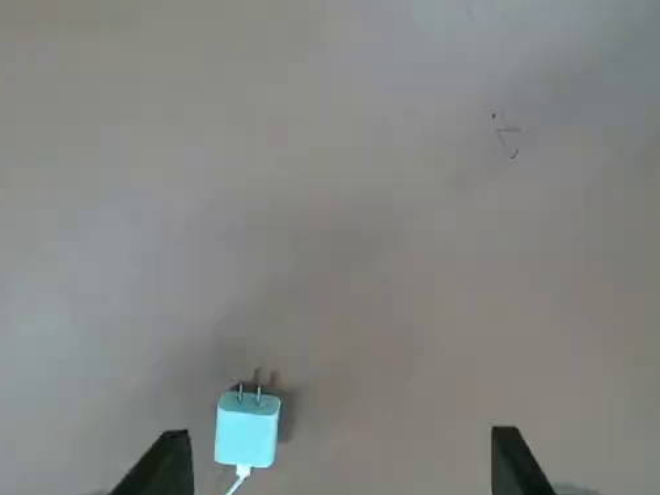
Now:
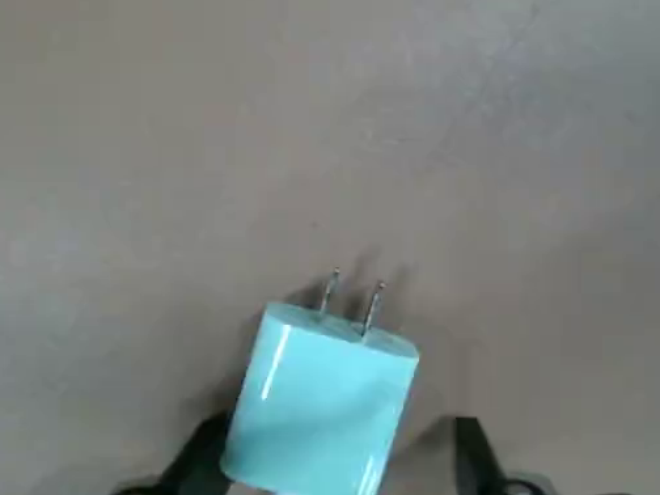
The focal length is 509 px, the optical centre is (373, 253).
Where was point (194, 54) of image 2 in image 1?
[170, 304]
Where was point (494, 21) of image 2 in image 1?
[289, 269]
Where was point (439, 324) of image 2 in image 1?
[293, 389]
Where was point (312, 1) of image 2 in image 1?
[212, 275]
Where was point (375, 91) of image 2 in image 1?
[246, 305]
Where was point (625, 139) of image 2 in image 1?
[358, 305]
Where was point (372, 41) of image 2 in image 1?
[240, 286]
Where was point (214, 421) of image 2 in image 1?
on the gripper
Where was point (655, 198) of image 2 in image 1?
[377, 326]
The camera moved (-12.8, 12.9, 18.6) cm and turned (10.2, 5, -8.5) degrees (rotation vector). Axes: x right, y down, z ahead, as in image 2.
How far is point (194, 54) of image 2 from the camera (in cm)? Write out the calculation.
In image 1: (170, 304)
Lens distortion: small
Without the rotation = (170, 304) rotated by (-10.2, -5, 8.5) degrees = (97, 365)
Shift in y = 365 − 54 = 311 px
Pixels from centre = 365 − 253 = 112 px
Depth = (focal length × move down − pixels from centre × move ahead) / shift = (509 × 12.9 − 112 × 18.6) / 311 = (6566.1 − 2083.2) / 311 = 4482.9 / 311 = 14.4 cm
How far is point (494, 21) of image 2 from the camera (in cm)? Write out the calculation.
In image 1: (289, 269)
Lens distortion: small
Without the rotation = (289, 269) rotated by (-10.2, -5, 8.5) degrees = (232, 345)
Shift in y = 345 − 21 = 324 px
Pixels from centre = 345 − 253 = 92 px
Depth = (focal length × move down − pixels from centre × move ahead) / shift = (509 × 12.9 − 92 × 18.6) / 324 = (6566.1 − 1711.2) / 324 = 4854.9 / 324 = 15.0 cm
